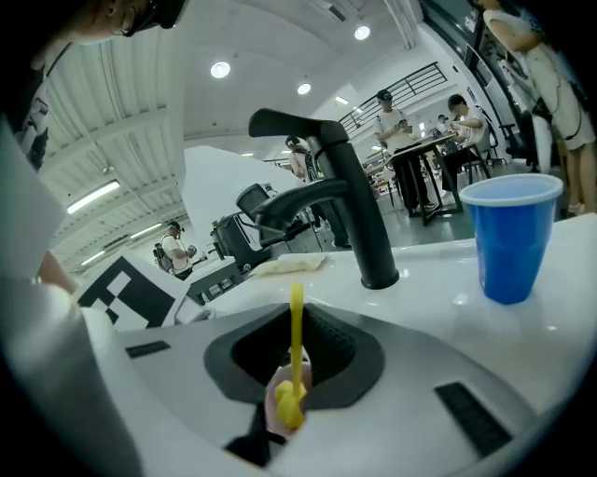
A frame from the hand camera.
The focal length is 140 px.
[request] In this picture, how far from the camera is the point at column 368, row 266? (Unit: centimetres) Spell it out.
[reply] fourteen centimetres
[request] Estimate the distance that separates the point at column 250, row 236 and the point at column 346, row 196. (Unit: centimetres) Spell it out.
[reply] two hundred sixty-eight centimetres
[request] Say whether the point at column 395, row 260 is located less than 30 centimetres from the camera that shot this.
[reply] yes
